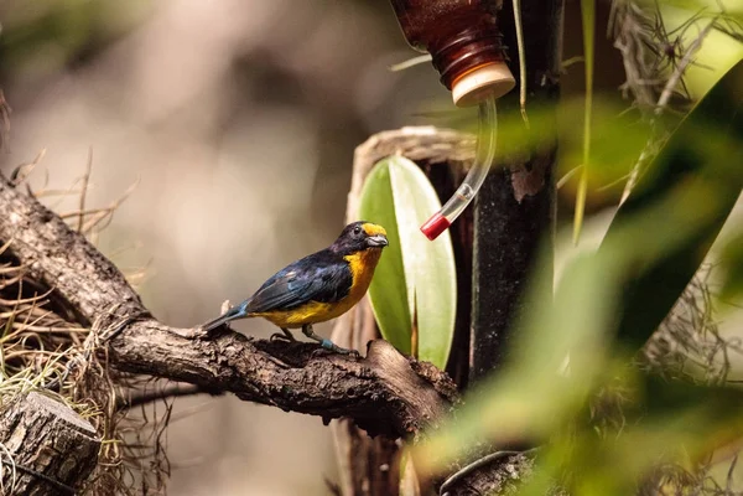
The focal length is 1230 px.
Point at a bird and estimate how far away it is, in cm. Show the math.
Location: (315, 285)
Endpoints: (203, 330), (386, 241)
Size in the image = √((386 - 203)² + (330 - 241)²) = 203 px
Physical size ≈ 11.0 cm
Distance = focal length × physical size / size in the image = 1230 × 11.0 / 203 = 66.7 cm
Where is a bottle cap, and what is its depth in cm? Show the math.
Location: (483, 84)
Endpoints: (452, 96), (510, 73)
Size in the image = √((510 - 452)² + (96 - 73)²) = 62 px
Physical size ≈ 2.8 cm
Distance = focal length × physical size / size in the image = 1230 × 2.8 / 62 = 55.5 cm
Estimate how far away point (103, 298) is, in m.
0.712
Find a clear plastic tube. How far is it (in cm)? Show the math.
Location: (473, 172)
Endpoints: (432, 239), (494, 98)
Size in the image = √((494 - 432)² + (239 - 98)²) = 154 px
Physical size ≈ 7.4 cm
Distance = focal length × physical size / size in the image = 1230 × 7.4 / 154 = 59.1 cm
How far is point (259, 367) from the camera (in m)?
0.652
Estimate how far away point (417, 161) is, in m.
0.839
